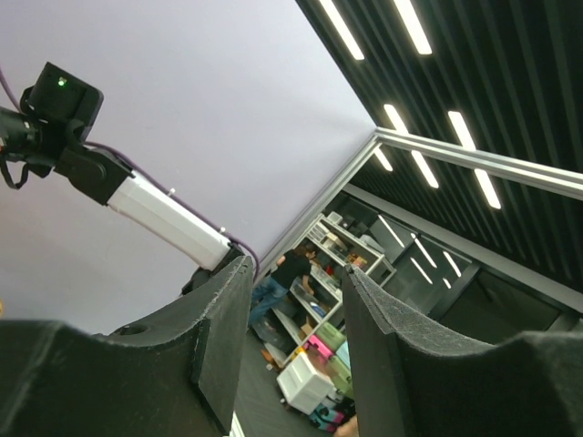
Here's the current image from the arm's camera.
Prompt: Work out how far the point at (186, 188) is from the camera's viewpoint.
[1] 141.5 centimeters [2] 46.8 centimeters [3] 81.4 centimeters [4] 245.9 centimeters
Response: [3]

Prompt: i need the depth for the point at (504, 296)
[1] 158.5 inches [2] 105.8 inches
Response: [1]

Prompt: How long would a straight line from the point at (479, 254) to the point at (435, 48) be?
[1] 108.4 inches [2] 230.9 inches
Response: [1]

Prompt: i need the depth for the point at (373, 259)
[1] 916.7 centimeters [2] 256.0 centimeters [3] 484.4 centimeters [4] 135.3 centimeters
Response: [3]

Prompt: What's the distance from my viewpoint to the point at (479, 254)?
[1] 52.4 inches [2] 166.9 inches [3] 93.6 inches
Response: [2]

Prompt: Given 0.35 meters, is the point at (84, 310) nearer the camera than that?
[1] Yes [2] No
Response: [2]

